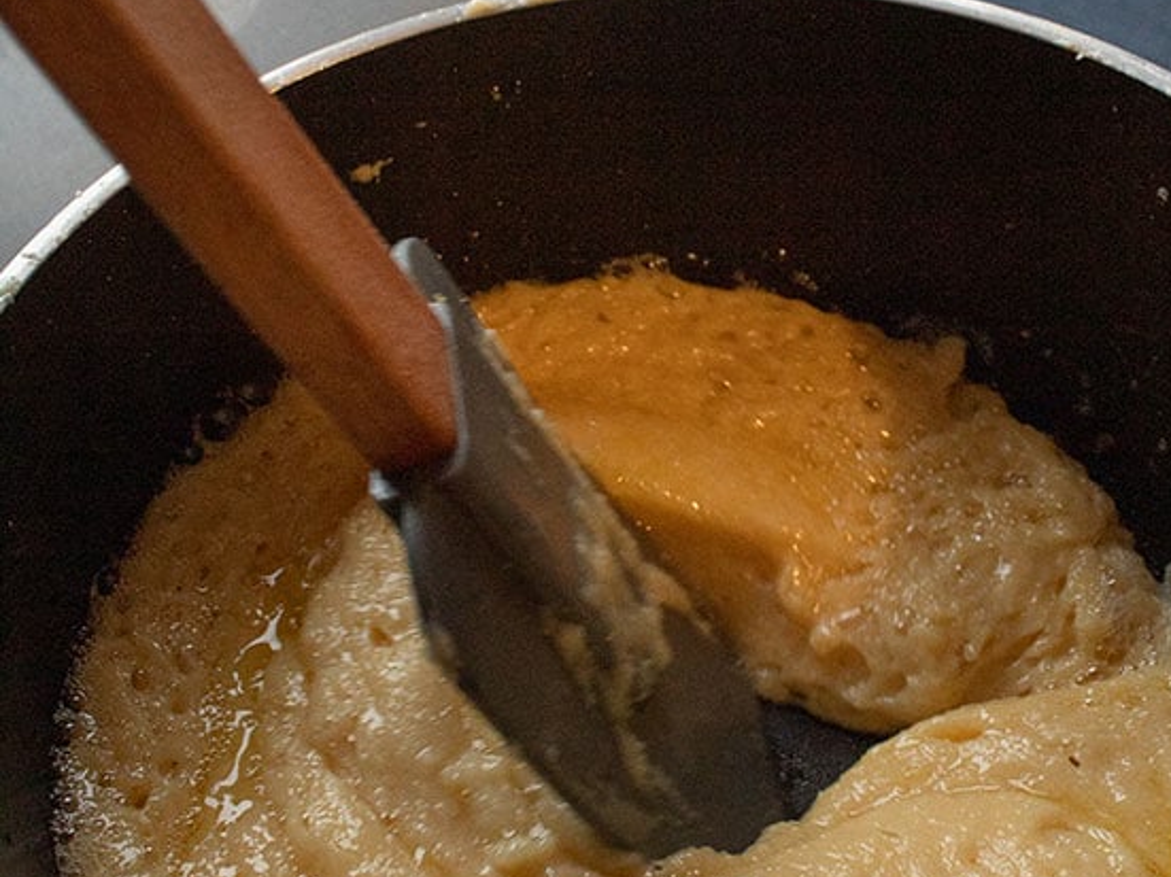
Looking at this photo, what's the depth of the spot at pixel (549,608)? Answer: It's 29.0 cm away.
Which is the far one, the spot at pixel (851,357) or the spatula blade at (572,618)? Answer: The spot at pixel (851,357) is further away.
